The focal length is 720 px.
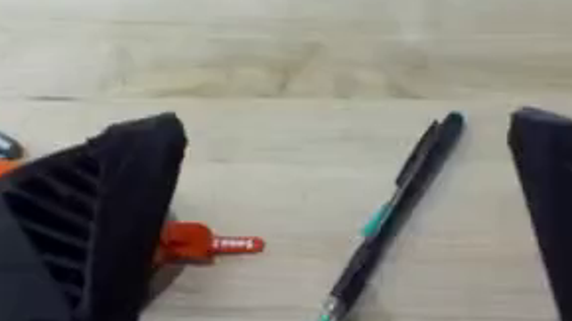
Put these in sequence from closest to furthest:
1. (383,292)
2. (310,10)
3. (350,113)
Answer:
(383,292) < (350,113) < (310,10)

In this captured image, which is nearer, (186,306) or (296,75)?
(186,306)

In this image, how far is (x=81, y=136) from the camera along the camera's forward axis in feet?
1.482

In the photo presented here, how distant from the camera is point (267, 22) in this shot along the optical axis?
0.476 meters

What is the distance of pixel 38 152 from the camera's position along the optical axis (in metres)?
0.451

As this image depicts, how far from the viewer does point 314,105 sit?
0.435 m

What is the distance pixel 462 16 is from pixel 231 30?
0.152 m

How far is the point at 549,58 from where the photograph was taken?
42.4cm

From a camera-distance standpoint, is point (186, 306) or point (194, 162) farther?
point (194, 162)

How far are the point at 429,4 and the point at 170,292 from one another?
0.785ft

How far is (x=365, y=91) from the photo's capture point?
1.424 feet

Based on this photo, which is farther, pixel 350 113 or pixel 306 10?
pixel 306 10

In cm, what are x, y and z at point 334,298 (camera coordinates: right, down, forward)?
(2.5, 6.8, 36.8)

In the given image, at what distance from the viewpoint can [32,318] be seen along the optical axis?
119 mm

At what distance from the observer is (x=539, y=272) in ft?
1.183

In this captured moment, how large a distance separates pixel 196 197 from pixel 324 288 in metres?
0.092

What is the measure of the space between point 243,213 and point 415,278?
0.100 metres

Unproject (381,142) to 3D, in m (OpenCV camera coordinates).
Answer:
(0.055, -0.010, 0.414)

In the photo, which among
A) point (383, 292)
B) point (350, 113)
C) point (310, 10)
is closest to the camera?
point (383, 292)

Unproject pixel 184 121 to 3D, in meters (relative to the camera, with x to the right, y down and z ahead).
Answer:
(-0.061, -0.025, 0.446)

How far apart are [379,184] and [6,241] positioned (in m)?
0.285

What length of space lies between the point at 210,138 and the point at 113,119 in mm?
66

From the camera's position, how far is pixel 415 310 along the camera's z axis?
36.3 centimetres
